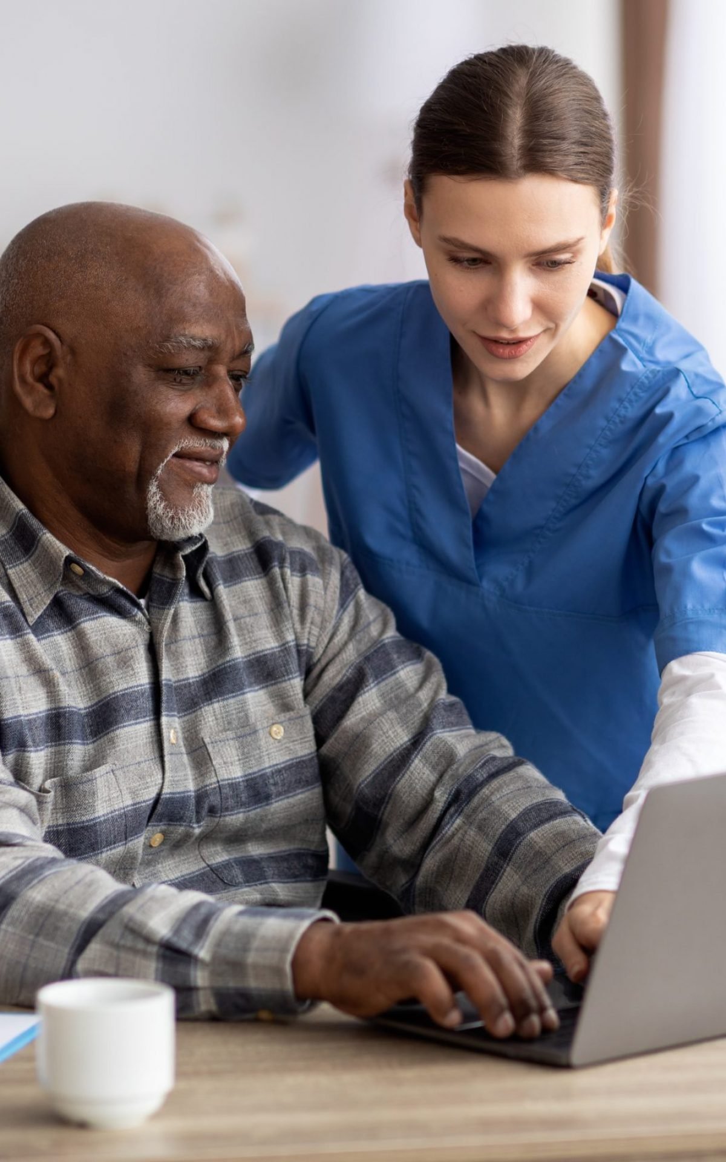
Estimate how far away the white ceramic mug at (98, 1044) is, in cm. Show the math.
Endpoints: (105, 978), (105, 1129)
Actual size ≈ 9.0 cm
Size in pixels = 1129 − 978 = 151 px
Focal length ≈ 2630 px
Distance from the camera = focal length × actual size / size in pixels = 2630 × 9.0 / 151 = 156.8 cm
